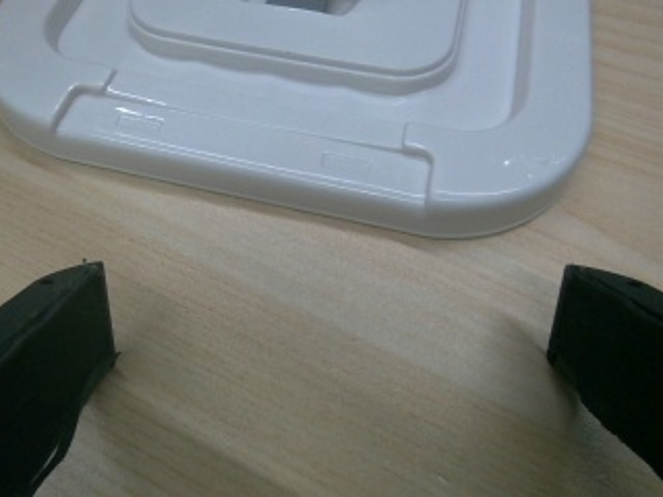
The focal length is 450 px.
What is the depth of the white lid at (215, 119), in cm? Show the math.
Physical span ≈ 15.0 cm
Endpoints: (5, 119), (591, 119)
Span in pixels = 591 - 5 = 586 px
Distance from the camera = focal length * physical span / span in pixels = 450 * 15.0 / 586 = 11.5 cm
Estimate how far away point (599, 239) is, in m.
0.110
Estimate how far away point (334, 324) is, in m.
0.100
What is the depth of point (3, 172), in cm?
12.0
